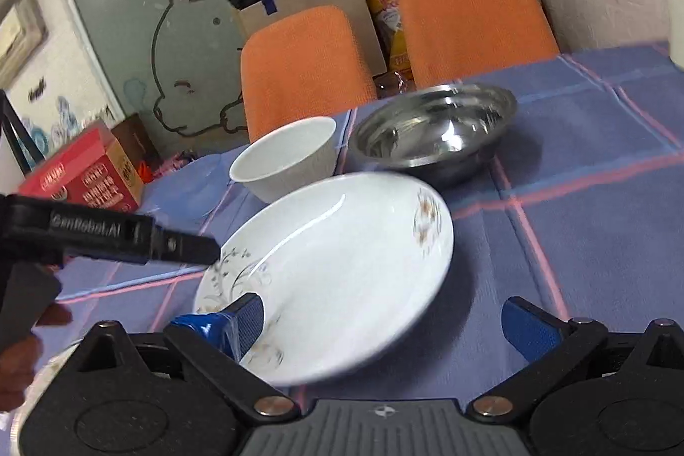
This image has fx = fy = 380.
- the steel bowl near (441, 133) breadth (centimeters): 12.4
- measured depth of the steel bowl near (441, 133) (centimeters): 33.4
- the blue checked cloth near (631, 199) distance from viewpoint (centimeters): 21.7
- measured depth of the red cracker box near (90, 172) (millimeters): 443
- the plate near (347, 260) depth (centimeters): 26.0
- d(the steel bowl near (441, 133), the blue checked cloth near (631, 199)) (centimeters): 17.6
